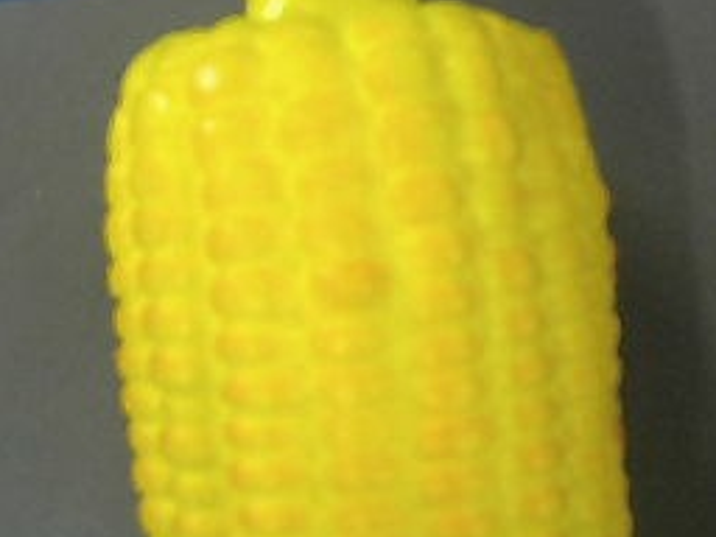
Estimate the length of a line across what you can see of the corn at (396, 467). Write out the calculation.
True size ≈ 4.9 cm
Edges: (138, 487), (623, 450)
Size in pixels = √((623 − 138)² + (487 − 450)²) = 486 px
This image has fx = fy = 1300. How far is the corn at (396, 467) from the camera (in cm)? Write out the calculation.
Distance = focal length × true size / size in pixels = 1300 × 4.9 / 486 = 13.1 cm
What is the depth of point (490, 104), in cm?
12.3
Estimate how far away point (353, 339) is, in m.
0.120
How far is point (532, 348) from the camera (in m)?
0.123
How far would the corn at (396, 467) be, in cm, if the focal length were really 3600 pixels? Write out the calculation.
Distance = focal length × true size / size in pixels = 3600 × 4.9 / 486 = 36.3 cm
